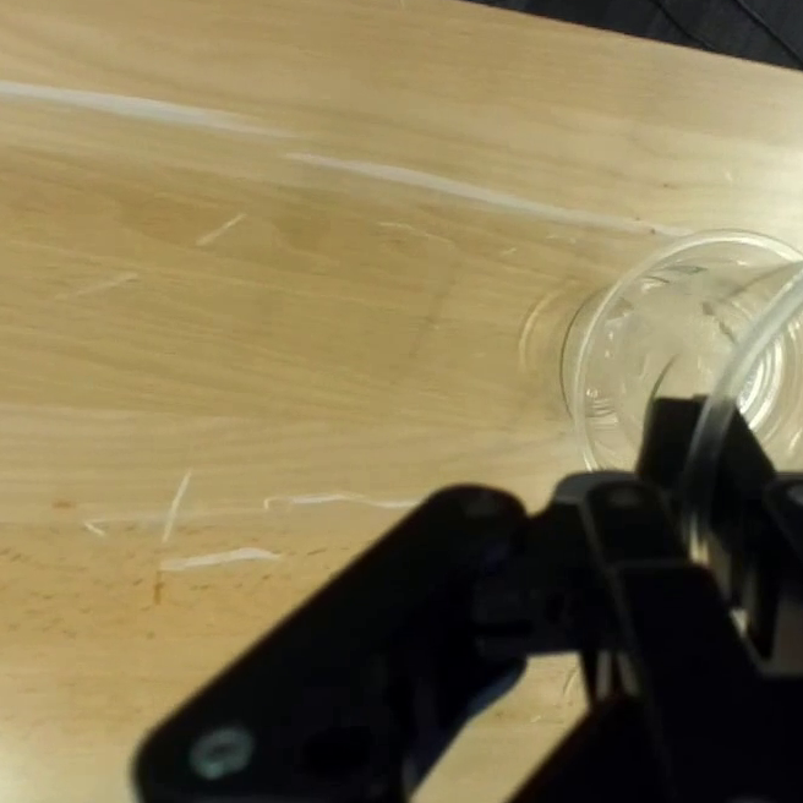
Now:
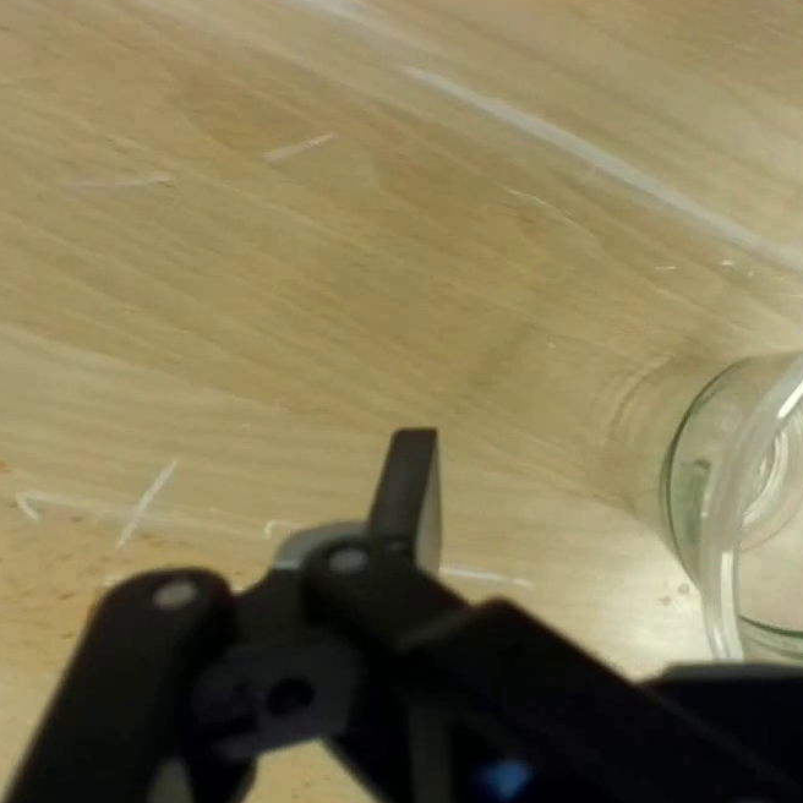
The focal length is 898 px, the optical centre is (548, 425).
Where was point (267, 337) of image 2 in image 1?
[232, 370]
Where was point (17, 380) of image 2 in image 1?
[65, 442]
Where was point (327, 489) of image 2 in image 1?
[304, 466]
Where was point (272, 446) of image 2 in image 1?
[255, 446]
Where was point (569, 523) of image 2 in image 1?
[482, 451]
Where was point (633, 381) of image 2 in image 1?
[504, 339]
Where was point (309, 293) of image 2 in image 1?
[253, 332]
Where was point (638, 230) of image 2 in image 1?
[481, 229]
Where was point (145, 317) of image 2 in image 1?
[142, 377]
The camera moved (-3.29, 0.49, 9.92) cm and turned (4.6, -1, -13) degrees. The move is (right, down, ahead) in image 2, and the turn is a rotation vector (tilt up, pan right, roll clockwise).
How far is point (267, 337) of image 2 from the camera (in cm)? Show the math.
In image 1: (232, 370)
Lens distortion: small
With the camera's turn undone = (232, 370) rotated by (-4.6, 1, 13) degrees = (263, 375)
Parallax in y = 375 - 337 = 38 px
Pixels from centre = 375 - 425 = -50 px
Depth = (focal length * move down - pixels from centre * move ahead) / parallax = (898 * 0.49 - (-50) * 9.92) / 38 = (440.02 - (-496)) / 38 = 936.02 / 38 = 24.6 cm
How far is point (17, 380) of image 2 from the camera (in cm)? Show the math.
In image 1: (65, 442)
Lens distortion: small
With the camera's turn undone = (65, 442) rotated by (-4.6, 1, 13) degrees = (85, 407)
Parallax in x = 85 - 17 = 68 px
Pixels from centre = 85 - 548 = -463 px
Depth = (focal length * move right - pixels from centre * move ahead) / parallax = (898 * (-3.29) - (-463) * 9.92) / 68 = (-2954.42 - (-4592.96)) / 68 = 1638.54 / 68 = 24.1 cm
